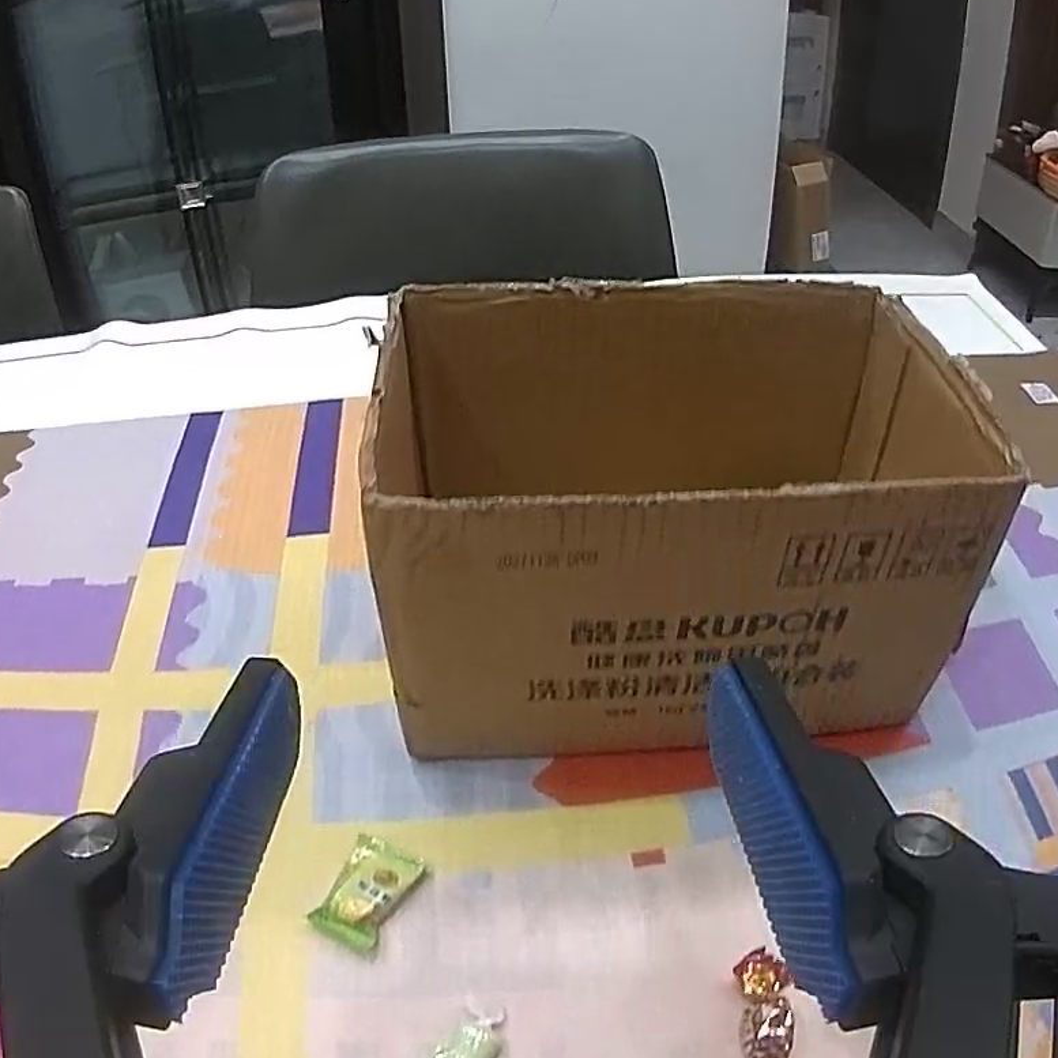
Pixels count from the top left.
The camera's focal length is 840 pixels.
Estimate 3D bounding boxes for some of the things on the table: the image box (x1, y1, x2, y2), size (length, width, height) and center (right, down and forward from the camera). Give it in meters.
- brown cardboard box: [359, 282, 1024, 757], [0.245, 0.157, 0.154], [0.064, -0.003, 0.362] m

